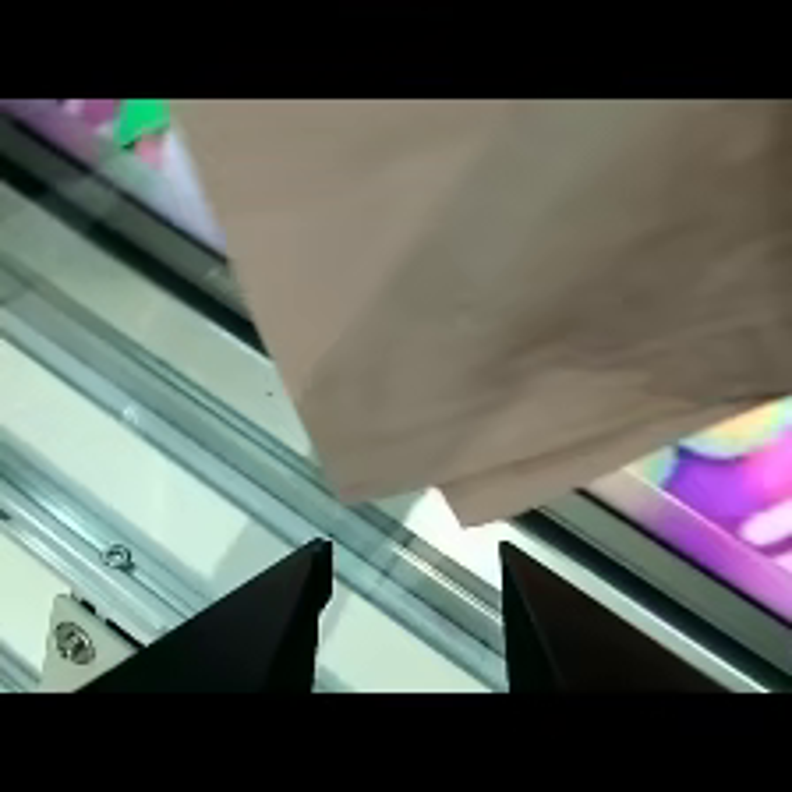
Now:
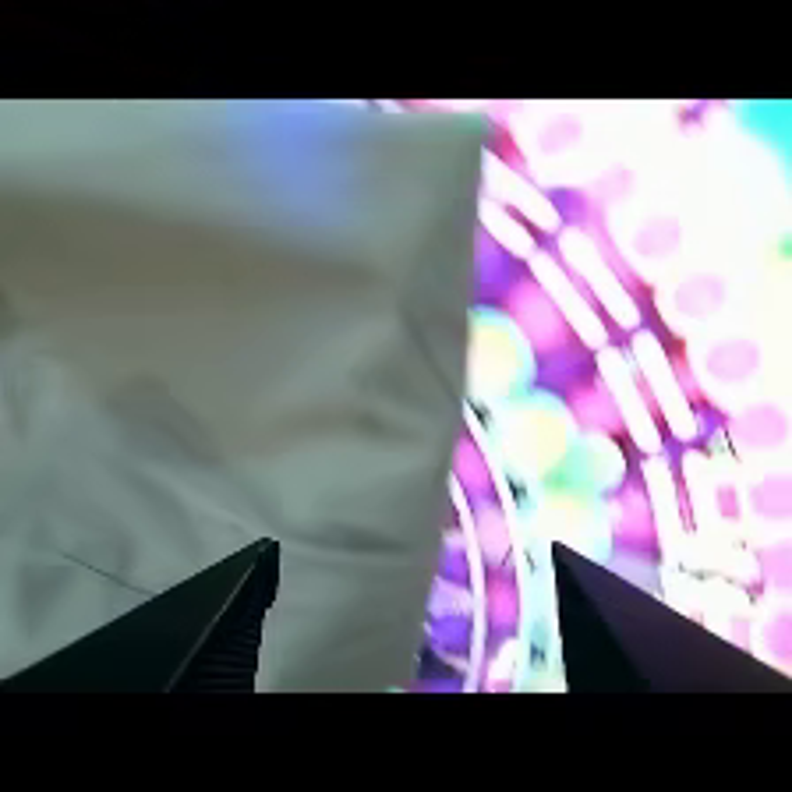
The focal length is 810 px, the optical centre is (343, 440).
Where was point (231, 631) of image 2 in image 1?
on the gripper
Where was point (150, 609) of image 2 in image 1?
on the gripper
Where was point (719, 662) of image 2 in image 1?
on the gripper
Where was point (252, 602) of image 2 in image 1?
on the gripper
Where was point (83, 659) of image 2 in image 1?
on the gripper
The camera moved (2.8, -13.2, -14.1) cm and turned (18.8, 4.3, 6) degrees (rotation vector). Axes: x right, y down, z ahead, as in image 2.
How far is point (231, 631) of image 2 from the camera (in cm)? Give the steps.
In image 1: it moves with the camera, so can't triangulate
Depth ≈ 13.8 cm
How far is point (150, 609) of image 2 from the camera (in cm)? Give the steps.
In image 1: it moves with the camera, so can't triangulate
Depth ≈ 12.8 cm
